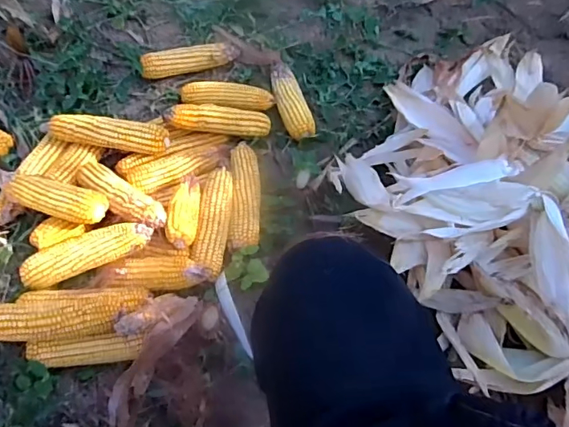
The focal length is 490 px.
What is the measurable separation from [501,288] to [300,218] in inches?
12.87

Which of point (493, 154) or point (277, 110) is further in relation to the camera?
point (277, 110)

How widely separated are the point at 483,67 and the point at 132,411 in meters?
0.84

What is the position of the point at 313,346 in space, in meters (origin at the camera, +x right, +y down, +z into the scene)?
(0.023, 0.104, 0.386)

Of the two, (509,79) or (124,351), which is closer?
(124,351)

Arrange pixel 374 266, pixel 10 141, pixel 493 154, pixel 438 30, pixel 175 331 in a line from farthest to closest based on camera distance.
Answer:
1. pixel 438 30
2. pixel 10 141
3. pixel 493 154
4. pixel 175 331
5. pixel 374 266

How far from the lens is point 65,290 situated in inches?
28.83

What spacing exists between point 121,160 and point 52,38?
34.9 centimetres

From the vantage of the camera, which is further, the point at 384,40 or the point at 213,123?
the point at 384,40

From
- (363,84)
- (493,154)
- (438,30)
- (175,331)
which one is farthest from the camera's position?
(438,30)

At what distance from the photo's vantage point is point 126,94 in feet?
3.26

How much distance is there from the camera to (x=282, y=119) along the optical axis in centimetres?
96.6

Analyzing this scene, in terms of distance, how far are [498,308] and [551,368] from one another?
0.343 ft

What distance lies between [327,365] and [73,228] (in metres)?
0.56

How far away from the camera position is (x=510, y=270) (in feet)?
2.48

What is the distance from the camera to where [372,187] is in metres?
0.79

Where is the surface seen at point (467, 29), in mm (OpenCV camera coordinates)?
(434, -437, 1173)

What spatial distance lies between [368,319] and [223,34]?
85.0 centimetres

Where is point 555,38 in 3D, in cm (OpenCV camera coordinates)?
(65.4, -42.3, 119.6)

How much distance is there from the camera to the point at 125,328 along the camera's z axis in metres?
0.66

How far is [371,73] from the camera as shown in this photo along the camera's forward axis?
106.9 cm

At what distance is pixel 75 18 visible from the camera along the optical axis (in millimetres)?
1061

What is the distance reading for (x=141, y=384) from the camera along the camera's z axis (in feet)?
2.17
